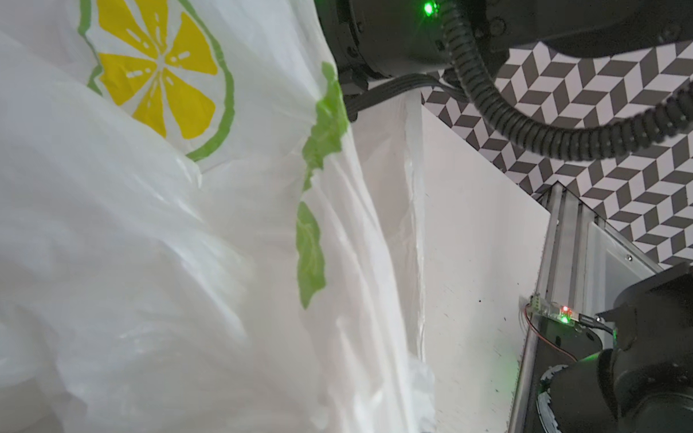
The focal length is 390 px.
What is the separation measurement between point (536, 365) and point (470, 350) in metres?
0.068

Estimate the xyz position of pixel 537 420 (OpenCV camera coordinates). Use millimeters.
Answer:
(150, 150, 279)

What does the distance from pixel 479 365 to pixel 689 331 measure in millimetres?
157

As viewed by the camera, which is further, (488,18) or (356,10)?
(356,10)

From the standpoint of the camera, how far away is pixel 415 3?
0.147 meters

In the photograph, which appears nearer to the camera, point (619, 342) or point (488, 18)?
point (488, 18)

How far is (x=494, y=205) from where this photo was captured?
0.428 m

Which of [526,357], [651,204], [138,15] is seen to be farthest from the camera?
[651,204]

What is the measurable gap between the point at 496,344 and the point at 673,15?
270mm

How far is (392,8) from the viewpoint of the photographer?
152mm

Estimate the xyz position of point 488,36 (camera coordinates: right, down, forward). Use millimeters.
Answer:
(51, -59, 133)

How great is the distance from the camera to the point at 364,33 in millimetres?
164

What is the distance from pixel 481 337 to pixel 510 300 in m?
0.061

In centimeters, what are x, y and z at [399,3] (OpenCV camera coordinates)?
(2.2, -7.7, 15.0)

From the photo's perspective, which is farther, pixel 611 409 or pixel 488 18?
pixel 611 409

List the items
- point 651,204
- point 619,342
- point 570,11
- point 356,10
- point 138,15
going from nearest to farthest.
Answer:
1. point 570,11
2. point 138,15
3. point 356,10
4. point 619,342
5. point 651,204

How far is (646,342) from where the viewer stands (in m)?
0.188

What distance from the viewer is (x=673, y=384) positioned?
174mm

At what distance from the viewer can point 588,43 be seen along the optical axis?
0.121 metres

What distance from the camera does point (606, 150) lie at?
0.099 m

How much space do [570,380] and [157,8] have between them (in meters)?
0.316

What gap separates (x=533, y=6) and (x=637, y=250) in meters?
0.533

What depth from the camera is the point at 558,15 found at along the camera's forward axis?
11.8 cm
